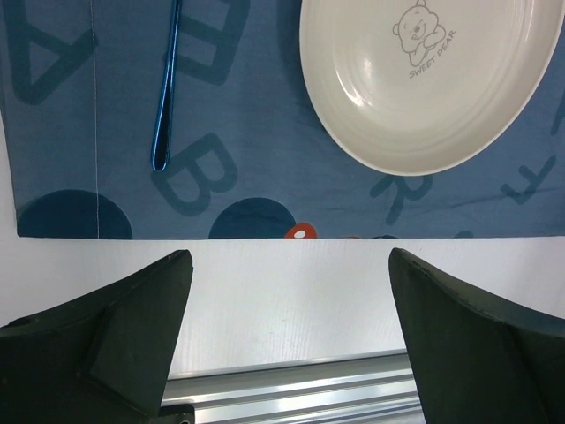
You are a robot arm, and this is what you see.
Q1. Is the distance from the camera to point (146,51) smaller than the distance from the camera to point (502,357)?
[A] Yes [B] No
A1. B

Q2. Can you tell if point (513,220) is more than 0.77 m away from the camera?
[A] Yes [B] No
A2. B

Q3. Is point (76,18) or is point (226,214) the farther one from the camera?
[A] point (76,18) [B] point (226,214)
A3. B

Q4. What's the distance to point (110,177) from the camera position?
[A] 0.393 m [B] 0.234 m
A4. B

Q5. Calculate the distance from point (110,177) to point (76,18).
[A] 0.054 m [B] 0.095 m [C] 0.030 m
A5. B

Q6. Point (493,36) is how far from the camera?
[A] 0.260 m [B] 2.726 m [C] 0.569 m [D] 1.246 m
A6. A

